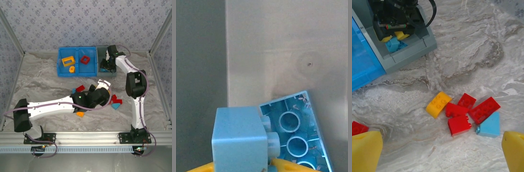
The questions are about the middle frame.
Find the left/right offset of the light-blue brick at (237, 150) relative to the tips of the gripper. Measure in m.
left: 0.004 m
vertical offset of the light-blue brick at (237, 150) from the tool axis in the gripper frame in m?
up: 0.029 m
How far into the scene is the light-blue brick at (237, 150), counting from the camera in m?
approximately 0.063 m
